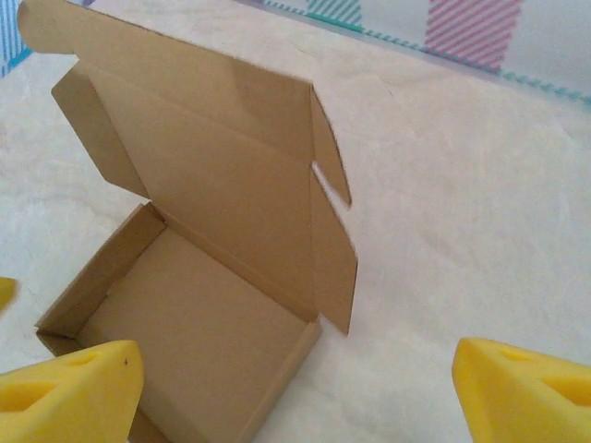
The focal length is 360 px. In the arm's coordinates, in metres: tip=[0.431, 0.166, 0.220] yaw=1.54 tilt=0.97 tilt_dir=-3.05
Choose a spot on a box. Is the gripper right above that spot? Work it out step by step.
Box: at (218, 276)
Where the gripper would land: (345, 398)
Error right in the picture ≈ -0.109 m
Error up in the picture ≈ 0.105 m
Picture right, in the arm's axes = (cos(yaw), sin(yaw)) = (cos(1.54), sin(1.54)) = (0.031, 1.000)
Picture up, in the arm's axes = (-sin(yaw), cos(yaw)) = (-1.000, 0.031)
Move = error right × picture right + error up × picture up = -0.109 × (0.031, 1.000) + 0.105 × (-1.000, 0.031) = (-0.108, -0.106) m
New position = tip + move = (0.431, 0.166) + (-0.108, -0.106) = (0.323, 0.060) m
Length of the move = √((-0.108)² + (-0.106)²) = 0.151 m
Lined up (within 0.02 m)? 0.151 ≥ 0.02, so no
